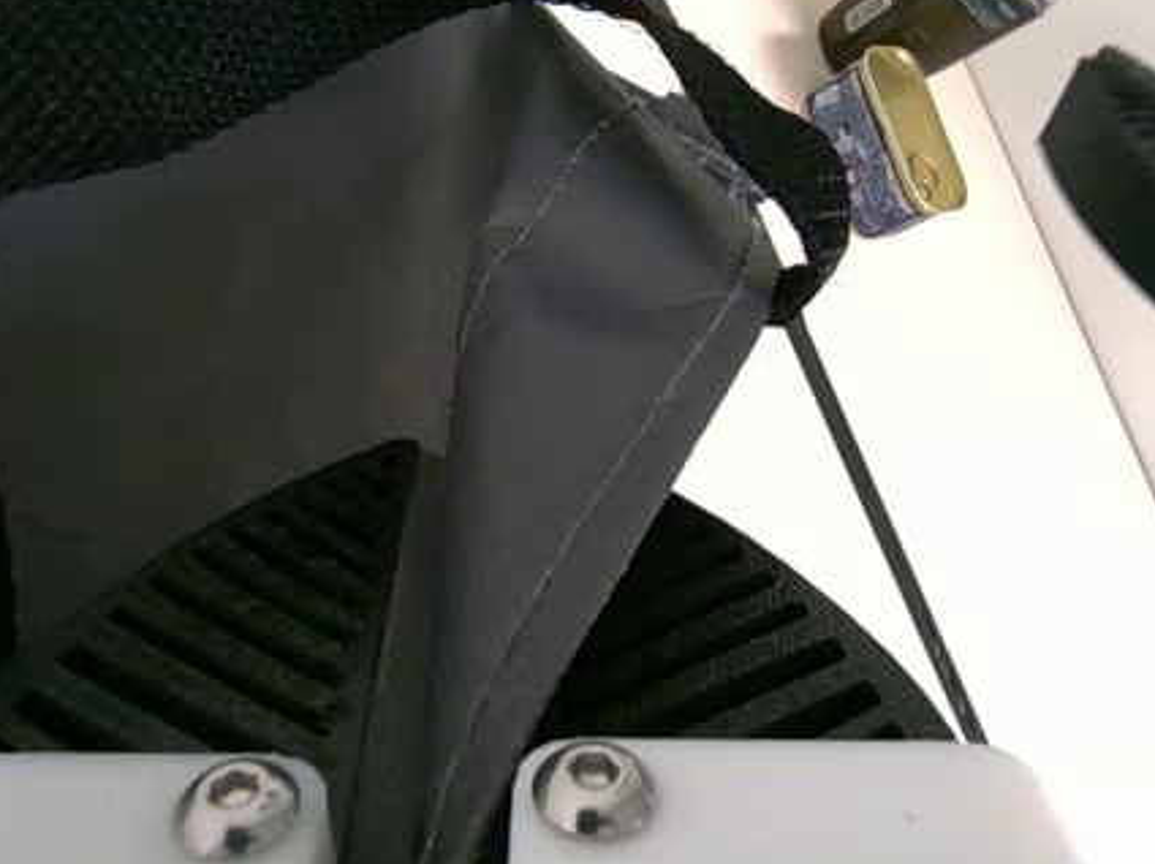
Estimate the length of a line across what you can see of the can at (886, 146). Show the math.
Physical size ≈ 9.2 cm
Endpoints: (853, 66), (917, 222)
Size in pixels = √((917 − 853)² + (222 − 66)²) = 169 px
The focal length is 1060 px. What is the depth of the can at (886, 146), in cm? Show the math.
Distance from the camera = focal length × physical size / size in pixels = 1060 × 9.2 / 169 = 57.7 cm
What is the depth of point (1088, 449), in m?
0.687
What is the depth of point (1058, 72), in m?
0.707
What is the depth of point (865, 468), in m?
0.544
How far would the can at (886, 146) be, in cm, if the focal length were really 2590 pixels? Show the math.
Distance from the camera = focal length × physical size / size in pixels = 2590 × 9.2 / 169 = 141.0 cm
